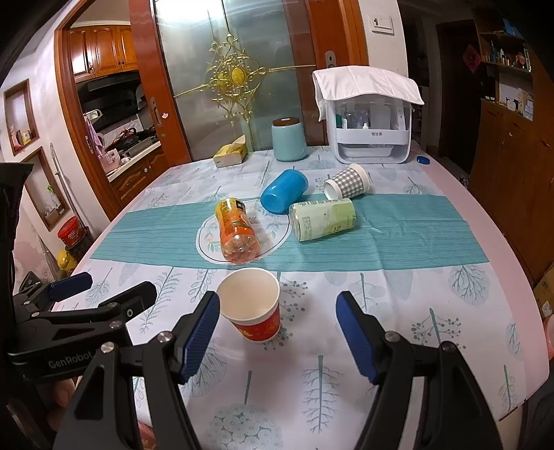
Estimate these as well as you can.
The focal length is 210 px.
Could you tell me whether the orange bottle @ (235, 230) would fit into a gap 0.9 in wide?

No

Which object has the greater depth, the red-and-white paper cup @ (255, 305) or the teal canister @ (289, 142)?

The teal canister

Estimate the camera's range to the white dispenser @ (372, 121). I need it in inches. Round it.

20 in

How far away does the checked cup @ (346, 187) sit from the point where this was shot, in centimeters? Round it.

41 cm

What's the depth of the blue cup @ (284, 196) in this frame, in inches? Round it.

16 in

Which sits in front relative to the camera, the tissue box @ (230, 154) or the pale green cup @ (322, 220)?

The pale green cup

